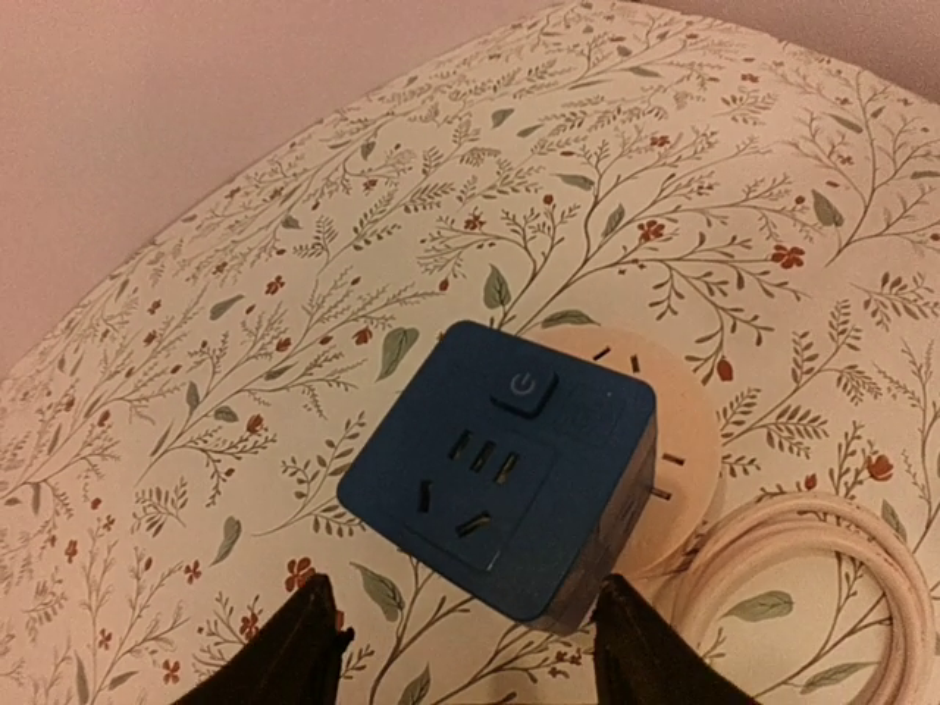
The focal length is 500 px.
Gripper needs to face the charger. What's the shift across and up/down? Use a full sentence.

Lining the jaws up with the charger requires a translation of 0.9 centimeters to the right and 1.8 centimeters up.

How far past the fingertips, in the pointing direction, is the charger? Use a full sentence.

The forward distance from the fingertips along the tool axis to the charger is 2.3 centimeters.

